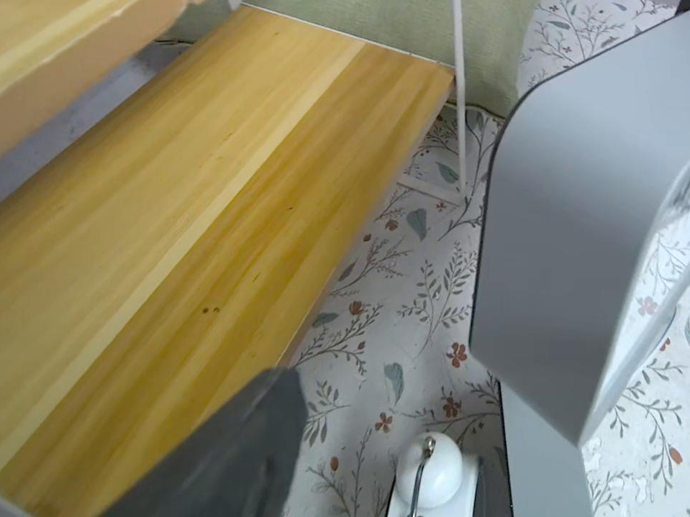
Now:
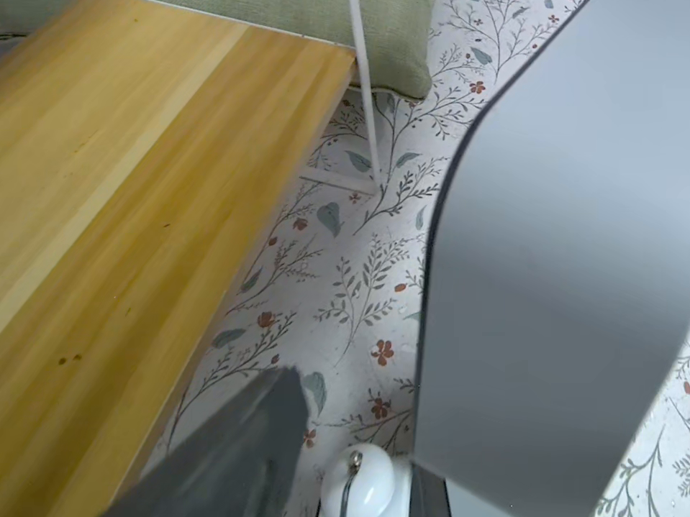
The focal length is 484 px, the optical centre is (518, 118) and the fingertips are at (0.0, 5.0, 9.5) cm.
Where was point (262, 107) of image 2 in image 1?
[373, 114]
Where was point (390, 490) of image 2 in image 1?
[458, 481]
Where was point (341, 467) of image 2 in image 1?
[415, 450]
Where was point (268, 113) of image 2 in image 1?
[376, 120]
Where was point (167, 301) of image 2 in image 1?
[286, 273]
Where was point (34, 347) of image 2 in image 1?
[185, 296]
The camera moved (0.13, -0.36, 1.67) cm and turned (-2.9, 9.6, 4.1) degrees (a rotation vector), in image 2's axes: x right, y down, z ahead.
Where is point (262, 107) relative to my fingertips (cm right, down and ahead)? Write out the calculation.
Same point in image 1: (373, 114)
Lens distortion: small
Without the rotation = (373, 114) rotated by (2.9, -9.6, -4.1) degrees = (278, 102)
Disparity in x = 278 - 262 = 16 px
Pixels from centre = 278 - 518 = -240 px
Depth = (focal length · move right - pixels from centre · move ahead) / disparity = (484 · 0.13 - (-240) · 1.67) / 16 = (62.92 - (-400.8)) / 16 = 463.72 / 16 = 29.0 cm
Right of the camera = (x - centre x) · depth / focal length = (262 - 518) · 29.0 / 484 = -15.3 cm
Down from the camera = (y - centre y) · depth / focal length = (107 - 118) · 29.0 / 484 = -0.7 cm
Offset = (right, down, depth) - fingertips = (-15.3, -0.7, 29.0) - (0.0, 5.0, 9.5) = (-15.3, -5.7, 19.5) cm
Would the fingertips close on that exact spot? no
